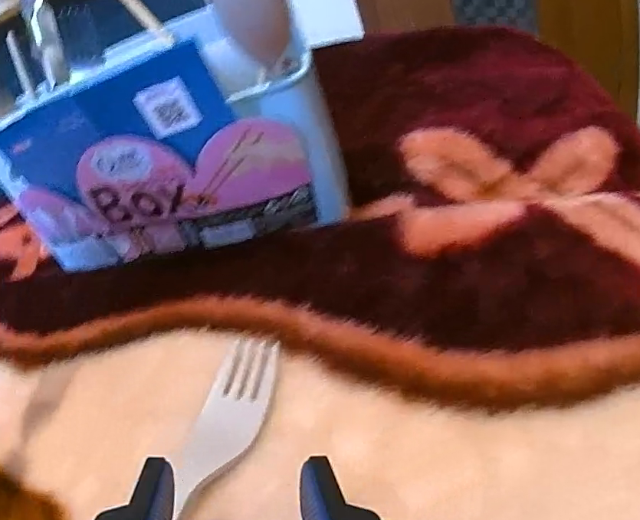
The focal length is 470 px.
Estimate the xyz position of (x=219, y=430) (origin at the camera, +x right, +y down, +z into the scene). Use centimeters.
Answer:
(-3.5, 6.1, 15.8)

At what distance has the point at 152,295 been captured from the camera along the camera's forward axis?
22.4 centimetres

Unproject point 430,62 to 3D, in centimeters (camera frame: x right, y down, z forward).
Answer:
(10.0, -17.4, 37.8)

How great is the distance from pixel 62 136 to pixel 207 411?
141mm

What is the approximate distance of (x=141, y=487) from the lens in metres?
0.090

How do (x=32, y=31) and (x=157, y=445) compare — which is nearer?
(x=157, y=445)

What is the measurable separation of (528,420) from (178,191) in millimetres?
176

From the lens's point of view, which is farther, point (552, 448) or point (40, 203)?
point (40, 203)

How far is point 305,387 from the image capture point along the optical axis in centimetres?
16.5

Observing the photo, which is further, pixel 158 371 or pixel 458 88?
pixel 458 88

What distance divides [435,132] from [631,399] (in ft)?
0.644

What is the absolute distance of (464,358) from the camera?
0.160 m

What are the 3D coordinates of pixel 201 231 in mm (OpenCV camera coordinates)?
(-59, -15, 235)

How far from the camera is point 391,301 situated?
187mm

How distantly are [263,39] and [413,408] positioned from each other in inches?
5.73

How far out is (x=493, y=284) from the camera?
0.183 metres

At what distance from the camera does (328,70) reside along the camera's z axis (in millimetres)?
414

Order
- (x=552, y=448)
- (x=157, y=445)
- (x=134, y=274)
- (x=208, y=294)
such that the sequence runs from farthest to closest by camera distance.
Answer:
(x=134, y=274) > (x=208, y=294) > (x=157, y=445) > (x=552, y=448)

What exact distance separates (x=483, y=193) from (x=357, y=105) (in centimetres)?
12.7

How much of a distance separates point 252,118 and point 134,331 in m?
0.112

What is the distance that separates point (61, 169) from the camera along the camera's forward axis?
20.3cm

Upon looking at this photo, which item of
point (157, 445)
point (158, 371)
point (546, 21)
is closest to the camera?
point (157, 445)

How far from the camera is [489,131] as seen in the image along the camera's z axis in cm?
27.4
